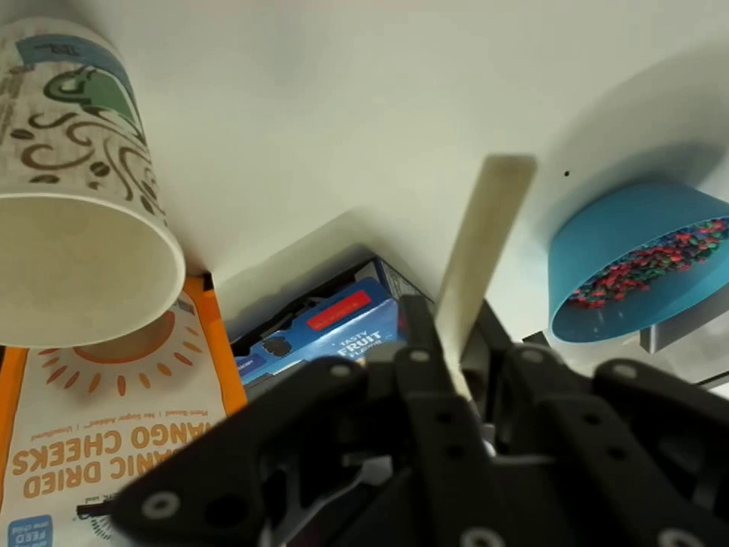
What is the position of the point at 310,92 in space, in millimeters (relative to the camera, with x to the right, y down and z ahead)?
(-28, -93, 287)

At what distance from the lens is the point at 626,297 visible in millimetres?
533

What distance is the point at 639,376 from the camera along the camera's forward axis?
4.76 inches

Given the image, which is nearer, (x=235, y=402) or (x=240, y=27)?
(x=240, y=27)

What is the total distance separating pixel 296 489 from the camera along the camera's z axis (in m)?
0.106

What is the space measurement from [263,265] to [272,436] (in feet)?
1.011

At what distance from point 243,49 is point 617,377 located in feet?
0.706

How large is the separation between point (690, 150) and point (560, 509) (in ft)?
1.406

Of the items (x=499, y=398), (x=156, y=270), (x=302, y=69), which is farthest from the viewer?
(x=302, y=69)

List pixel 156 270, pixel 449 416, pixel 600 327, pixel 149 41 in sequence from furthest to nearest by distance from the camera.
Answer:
1. pixel 600 327
2. pixel 149 41
3. pixel 156 270
4. pixel 449 416

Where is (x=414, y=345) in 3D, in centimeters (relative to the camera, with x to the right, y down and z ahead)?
(1.2, 1.7, 13.4)

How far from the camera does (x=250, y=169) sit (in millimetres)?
318

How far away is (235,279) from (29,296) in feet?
0.625

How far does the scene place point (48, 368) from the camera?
0.997 feet

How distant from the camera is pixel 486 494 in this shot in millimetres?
78

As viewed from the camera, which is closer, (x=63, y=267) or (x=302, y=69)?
(x=63, y=267)

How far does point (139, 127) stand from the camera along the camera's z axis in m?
0.225

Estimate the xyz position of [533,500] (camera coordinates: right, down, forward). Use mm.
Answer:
(26, 36, 89)

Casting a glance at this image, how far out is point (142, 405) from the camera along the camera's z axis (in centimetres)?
29.9

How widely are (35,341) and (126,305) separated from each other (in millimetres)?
36

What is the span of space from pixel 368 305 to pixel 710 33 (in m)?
0.269

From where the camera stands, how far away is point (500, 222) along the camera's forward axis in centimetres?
13.7

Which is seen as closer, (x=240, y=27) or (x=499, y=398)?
(x=499, y=398)
